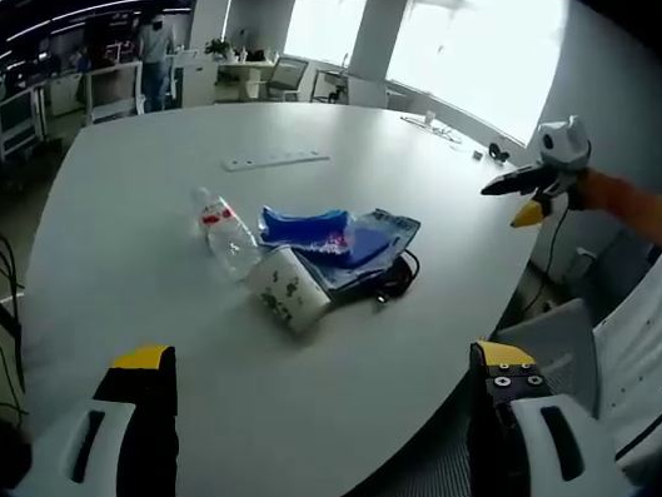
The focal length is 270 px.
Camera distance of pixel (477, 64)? 1.75 m
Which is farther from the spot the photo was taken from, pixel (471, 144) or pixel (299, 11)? pixel (299, 11)
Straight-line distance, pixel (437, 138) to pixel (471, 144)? 0.46 m
